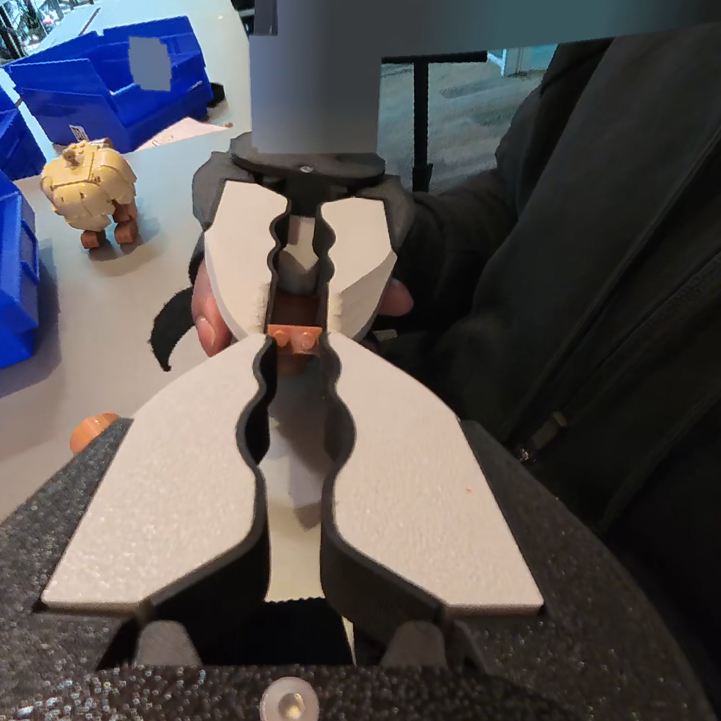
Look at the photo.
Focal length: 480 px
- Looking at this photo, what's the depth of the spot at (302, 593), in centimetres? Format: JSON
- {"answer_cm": 21.2}
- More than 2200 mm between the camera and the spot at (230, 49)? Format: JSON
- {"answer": false}
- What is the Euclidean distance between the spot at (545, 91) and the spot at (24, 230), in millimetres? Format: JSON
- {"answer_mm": 415}
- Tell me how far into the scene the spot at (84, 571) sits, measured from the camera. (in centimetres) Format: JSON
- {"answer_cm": 6.0}
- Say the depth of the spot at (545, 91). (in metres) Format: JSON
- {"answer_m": 0.327}
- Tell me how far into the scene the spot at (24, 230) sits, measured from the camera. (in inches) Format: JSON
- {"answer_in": 15.5}
